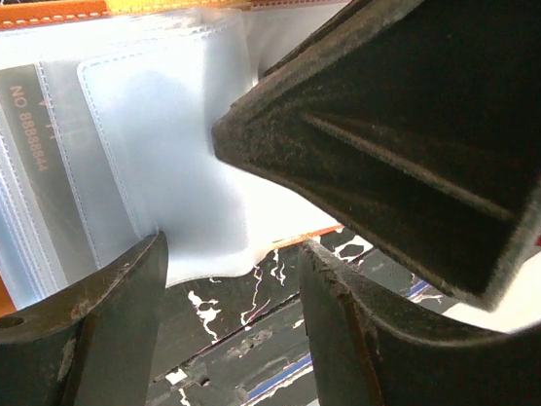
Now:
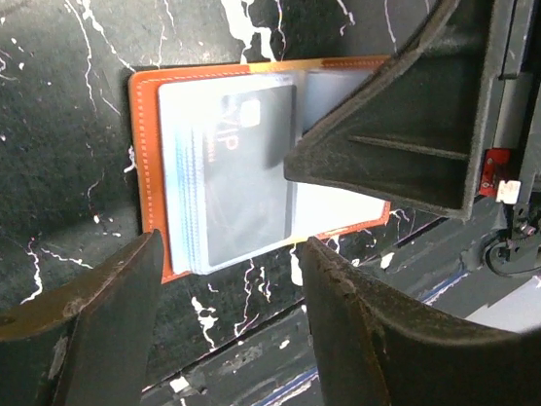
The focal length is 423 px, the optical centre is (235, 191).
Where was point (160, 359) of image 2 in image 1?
[152, 359]
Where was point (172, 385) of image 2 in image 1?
[168, 378]
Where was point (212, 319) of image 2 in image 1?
[214, 312]
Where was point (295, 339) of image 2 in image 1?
[310, 317]
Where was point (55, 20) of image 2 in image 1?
out of view
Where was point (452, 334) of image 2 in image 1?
on the gripper
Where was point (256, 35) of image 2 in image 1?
out of view
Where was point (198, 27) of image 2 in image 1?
out of view
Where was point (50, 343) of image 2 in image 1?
on the gripper
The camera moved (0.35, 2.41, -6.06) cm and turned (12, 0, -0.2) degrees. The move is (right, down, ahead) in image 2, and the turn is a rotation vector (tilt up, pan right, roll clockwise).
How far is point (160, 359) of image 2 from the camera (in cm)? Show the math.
Same point in image 1: (152, 359)
Lens distortion: small
Without the rotation = (152, 359) rotated by (-12, 0, 0.2) degrees = (142, 472)
Shift in y = 472 - 359 = 113 px
Pixels from centre = 472 - 191 = 281 px
Depth = (focal length * move down - pixels from centre * move ahead) / shift = (423 * 2.41 - 281 * (-6.06)) / 113 = (1019.43 - (-1702.86)) / 113 = 2722.29 / 113 = 24.1 cm
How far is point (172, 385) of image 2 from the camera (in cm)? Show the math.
Same point in image 1: (168, 378)
Lens distortion: small
Without the rotation = (168, 378) rotated by (-12, 0, 0.2) degrees = (158, 496)
Shift in y = 496 - 385 = 111 px
Pixels from centre = 496 - 191 = 305 px
Depth = (focal length * move down - pixels from centre * move ahead) / shift = (423 * 2.41 - 305 * (-6.06)) / 111 = (1019.43 - (-1848.3)) / 111 = 2867.73 / 111 = 25.8 cm
